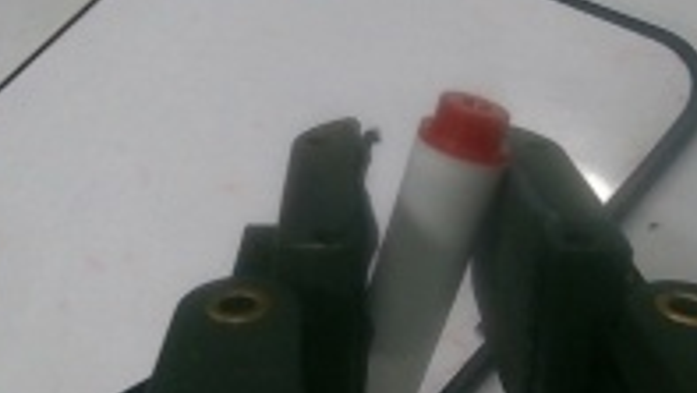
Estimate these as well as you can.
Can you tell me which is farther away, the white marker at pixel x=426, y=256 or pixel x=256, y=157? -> pixel x=256, y=157
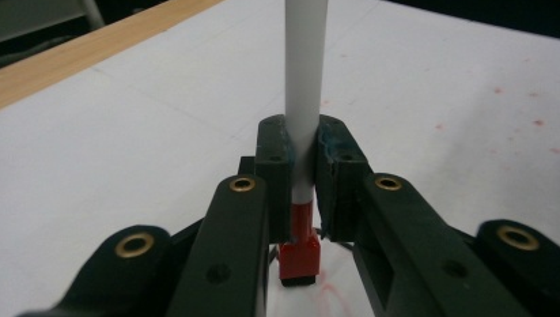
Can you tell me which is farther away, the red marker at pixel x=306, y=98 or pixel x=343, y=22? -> pixel x=343, y=22
